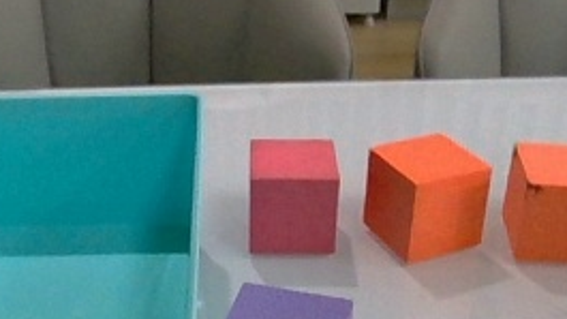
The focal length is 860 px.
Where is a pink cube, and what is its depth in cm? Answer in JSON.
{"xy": [296, 176], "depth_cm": 56.0}
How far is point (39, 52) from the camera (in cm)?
104.0
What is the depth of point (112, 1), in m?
1.046
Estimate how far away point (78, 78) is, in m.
1.058
